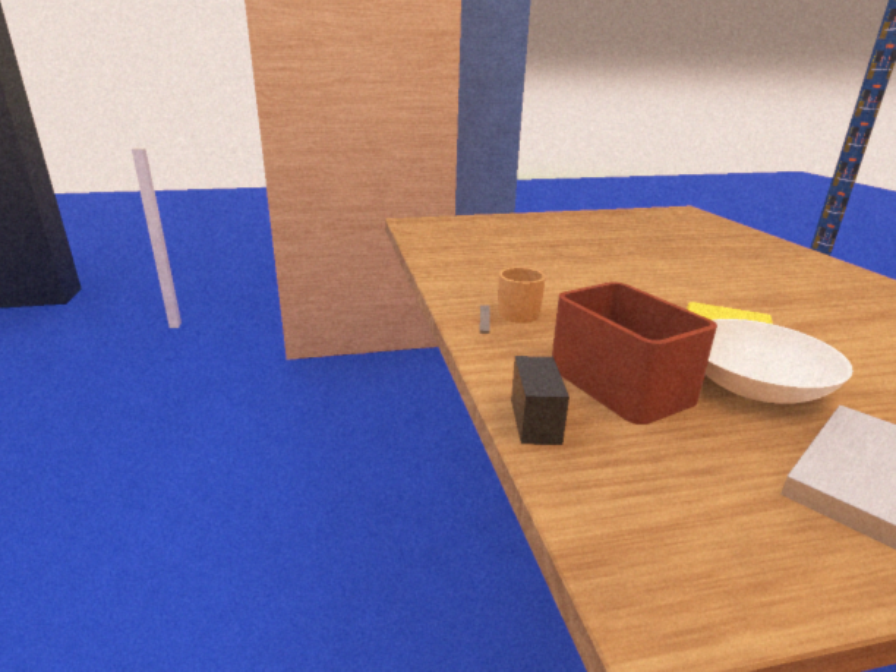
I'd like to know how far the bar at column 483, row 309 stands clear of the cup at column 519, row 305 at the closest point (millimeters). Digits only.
12
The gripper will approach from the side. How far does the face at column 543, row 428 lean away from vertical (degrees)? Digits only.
0
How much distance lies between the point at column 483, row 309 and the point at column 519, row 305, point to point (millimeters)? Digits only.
58
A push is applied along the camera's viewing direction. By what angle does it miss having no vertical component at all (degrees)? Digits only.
27
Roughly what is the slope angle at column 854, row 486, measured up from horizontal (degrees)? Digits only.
0
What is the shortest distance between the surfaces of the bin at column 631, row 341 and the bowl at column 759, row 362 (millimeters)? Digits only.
6
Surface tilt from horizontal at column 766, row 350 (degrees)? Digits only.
44
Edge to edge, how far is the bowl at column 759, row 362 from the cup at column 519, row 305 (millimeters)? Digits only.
180
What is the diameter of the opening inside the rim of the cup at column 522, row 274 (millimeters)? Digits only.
53
